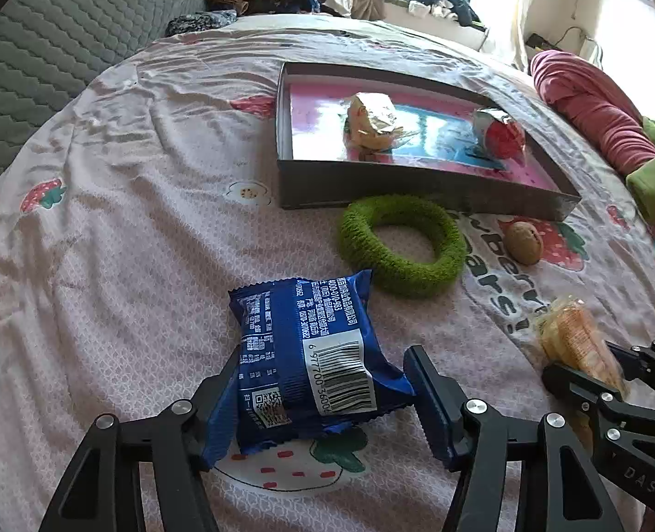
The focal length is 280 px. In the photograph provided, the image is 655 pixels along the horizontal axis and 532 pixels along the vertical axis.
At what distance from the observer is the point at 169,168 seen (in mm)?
190

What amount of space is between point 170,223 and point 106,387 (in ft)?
0.343

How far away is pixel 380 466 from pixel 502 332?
0.101 meters

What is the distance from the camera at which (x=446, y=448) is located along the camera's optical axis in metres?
0.062

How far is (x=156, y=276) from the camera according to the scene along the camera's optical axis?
13.6 cm

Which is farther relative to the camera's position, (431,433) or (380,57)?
(380,57)

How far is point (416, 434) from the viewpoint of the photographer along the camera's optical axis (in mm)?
104

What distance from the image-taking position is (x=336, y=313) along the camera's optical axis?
0.356 feet

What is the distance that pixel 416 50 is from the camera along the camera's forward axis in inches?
22.55

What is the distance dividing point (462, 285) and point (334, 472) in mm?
125

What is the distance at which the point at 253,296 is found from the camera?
0.120 m

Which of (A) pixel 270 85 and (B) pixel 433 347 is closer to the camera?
(B) pixel 433 347

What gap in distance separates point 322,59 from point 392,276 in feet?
1.329

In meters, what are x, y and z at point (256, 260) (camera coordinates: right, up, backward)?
(-0.039, 0.003, -0.151)

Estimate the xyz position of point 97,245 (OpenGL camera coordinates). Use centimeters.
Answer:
(-14.9, 1.5, -13.9)

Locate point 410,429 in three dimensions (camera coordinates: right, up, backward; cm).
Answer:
(3.6, -7.1, -10.6)

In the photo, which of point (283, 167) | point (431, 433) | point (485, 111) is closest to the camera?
point (431, 433)

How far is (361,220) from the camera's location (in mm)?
151

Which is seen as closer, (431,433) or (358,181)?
(431,433)

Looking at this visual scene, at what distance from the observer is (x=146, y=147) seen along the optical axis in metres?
0.207

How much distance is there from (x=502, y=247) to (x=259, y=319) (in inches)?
7.10

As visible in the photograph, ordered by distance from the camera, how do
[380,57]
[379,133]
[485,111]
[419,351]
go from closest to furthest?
[419,351] < [379,133] < [485,111] < [380,57]
